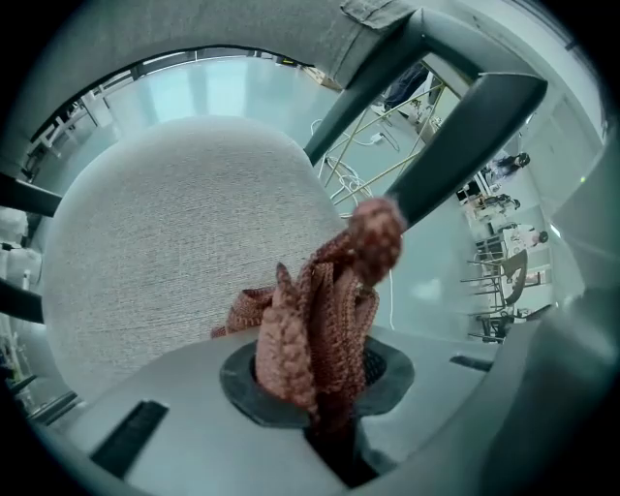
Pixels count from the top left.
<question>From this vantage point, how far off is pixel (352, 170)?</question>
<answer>It's 0.834 m away.</answer>
